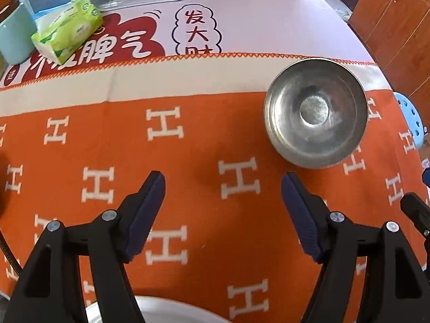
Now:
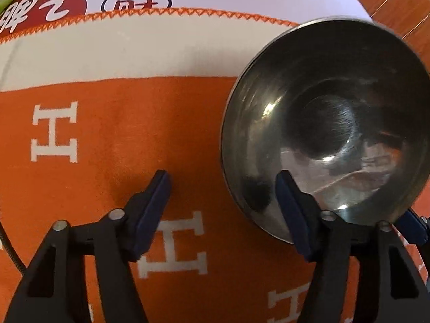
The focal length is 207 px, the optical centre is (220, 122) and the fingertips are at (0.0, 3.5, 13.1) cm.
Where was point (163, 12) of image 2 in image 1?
[218, 55]
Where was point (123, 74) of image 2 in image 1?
[204, 91]
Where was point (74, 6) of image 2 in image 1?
[154, 49]
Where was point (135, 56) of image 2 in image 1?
[209, 82]
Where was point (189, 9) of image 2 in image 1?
[233, 53]
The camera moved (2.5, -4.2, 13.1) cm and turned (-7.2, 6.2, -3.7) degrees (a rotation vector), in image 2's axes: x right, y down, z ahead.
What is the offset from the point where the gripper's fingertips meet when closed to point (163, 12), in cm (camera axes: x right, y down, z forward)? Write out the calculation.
Same point in image 1: (218, 55)
Lens distortion: too large to triangulate
Estimated depth ≈ 17.1 cm
Right of the camera ≈ -5.4 cm
Down from the camera ≈ -10.4 cm
From the fingertips = (right, down, depth) − fingertips = (-5.4, -10.4, 17.1) − (0.0, 3.5, 13.1) = (-5.4, -13.9, 4.0) cm
Between the fingers? no
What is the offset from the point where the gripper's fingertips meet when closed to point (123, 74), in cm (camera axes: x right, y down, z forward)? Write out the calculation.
Same point in image 1: (204, 91)
Lens distortion: too large to triangulate
Estimated depth ≈ 14.2 cm
Right of the camera ≈ -7.4 cm
Down from the camera ≈ -3.6 cm
From the fingertips = (right, down, depth) − fingertips = (-7.4, -3.6, 14.2) − (0.0, 3.5, 13.1) = (-7.4, -7.1, 1.1) cm
Between the fingers? no
